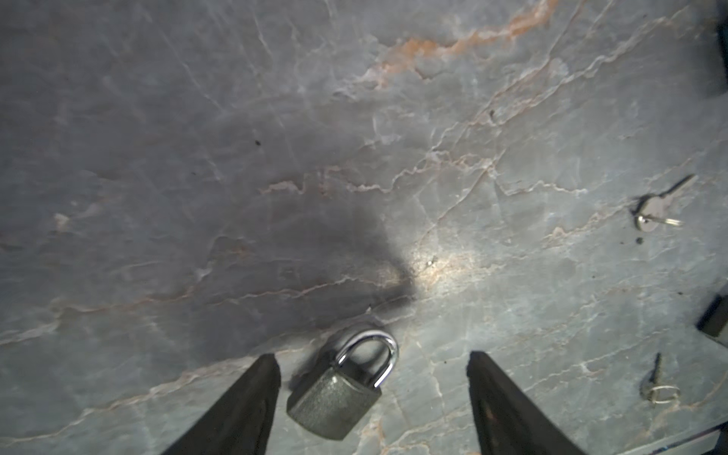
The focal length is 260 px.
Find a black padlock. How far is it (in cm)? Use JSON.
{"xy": [337, 392], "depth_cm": 11.1}
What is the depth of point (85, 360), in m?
0.095
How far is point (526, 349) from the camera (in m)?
0.145
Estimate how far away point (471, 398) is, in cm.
9.6
